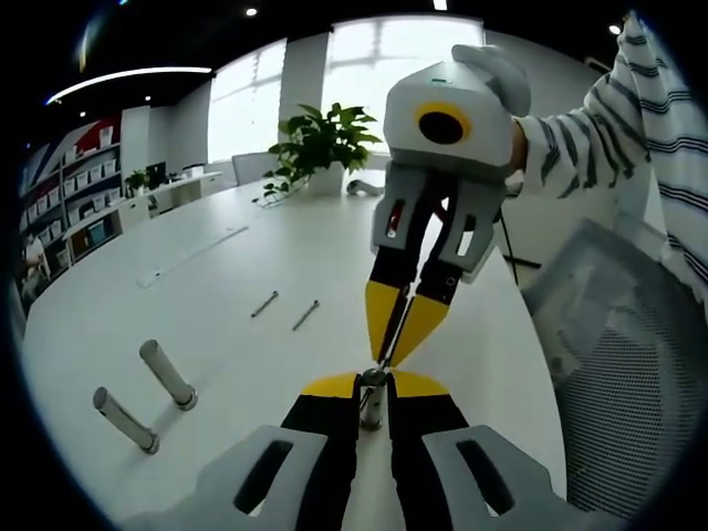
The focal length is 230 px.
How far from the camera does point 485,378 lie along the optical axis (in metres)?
0.18

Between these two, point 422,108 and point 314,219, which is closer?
point 422,108

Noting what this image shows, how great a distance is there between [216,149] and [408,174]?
4244 millimetres

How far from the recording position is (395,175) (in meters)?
0.15

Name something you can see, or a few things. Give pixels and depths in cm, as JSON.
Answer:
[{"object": "potted plant", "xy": [322, 138], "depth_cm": 72.9}, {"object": "upright metal pin", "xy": [374, 413], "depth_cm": 12.8}]

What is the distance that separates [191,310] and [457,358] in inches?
12.38

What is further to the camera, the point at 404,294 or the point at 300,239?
the point at 300,239

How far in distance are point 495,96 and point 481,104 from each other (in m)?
0.01

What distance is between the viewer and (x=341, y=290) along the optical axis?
298 millimetres

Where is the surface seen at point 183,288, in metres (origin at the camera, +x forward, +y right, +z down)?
(0.268, -0.280, 0.025)

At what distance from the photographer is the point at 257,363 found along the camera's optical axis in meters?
0.18

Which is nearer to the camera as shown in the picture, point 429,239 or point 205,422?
point 205,422

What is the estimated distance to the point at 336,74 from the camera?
1936 millimetres

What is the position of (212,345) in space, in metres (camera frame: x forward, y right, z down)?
(0.192, -0.161, 0.076)

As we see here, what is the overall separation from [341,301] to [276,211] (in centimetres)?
45.6

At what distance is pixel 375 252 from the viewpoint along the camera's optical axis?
0.491 feet

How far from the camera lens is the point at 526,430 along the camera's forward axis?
128mm

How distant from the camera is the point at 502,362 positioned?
19.8 cm
